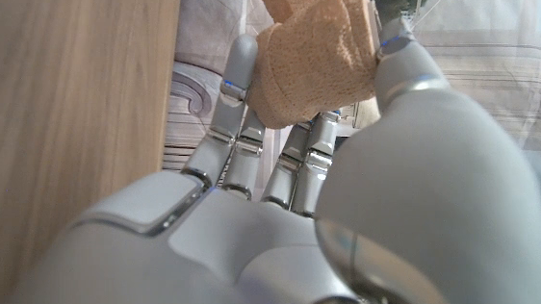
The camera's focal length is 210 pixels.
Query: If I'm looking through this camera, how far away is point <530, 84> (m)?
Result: That's 0.349 meters.
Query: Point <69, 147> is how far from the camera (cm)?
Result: That's 23.9 centimeters.
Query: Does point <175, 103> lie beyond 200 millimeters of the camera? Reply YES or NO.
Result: YES
